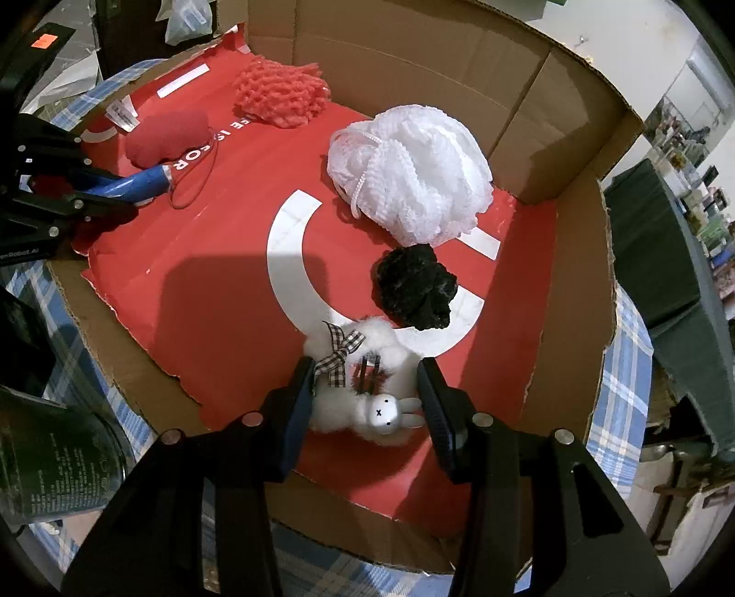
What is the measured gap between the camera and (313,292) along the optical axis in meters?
0.15

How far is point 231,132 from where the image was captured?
0.637ft

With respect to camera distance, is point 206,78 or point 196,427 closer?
point 196,427

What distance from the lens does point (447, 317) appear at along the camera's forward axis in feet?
0.45

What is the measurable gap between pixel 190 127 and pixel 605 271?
28.2 cm

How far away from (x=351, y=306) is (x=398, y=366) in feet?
0.15

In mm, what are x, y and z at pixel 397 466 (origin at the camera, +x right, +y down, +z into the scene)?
(15, 82, 116)

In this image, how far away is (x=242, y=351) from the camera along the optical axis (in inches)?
5.01

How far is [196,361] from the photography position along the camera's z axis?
0.12 metres

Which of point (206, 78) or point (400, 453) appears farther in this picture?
point (206, 78)

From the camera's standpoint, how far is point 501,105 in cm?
16.0

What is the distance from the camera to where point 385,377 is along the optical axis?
0.380 ft

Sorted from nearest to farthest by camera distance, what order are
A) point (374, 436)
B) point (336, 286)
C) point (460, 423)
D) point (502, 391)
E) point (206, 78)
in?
point (460, 423), point (374, 436), point (502, 391), point (336, 286), point (206, 78)

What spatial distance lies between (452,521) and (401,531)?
24mm

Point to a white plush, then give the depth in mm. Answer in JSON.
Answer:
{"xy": [363, 391], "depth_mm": 111}

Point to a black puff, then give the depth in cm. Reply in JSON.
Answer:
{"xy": [414, 287], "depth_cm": 13.0}

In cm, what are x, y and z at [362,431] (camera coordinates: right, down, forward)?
(-0.1, 5.5, 10.3)

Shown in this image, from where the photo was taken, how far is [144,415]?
0.238 ft

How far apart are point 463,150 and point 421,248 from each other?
2.28 inches

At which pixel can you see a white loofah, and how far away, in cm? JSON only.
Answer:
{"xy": [414, 175], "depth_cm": 13.0}
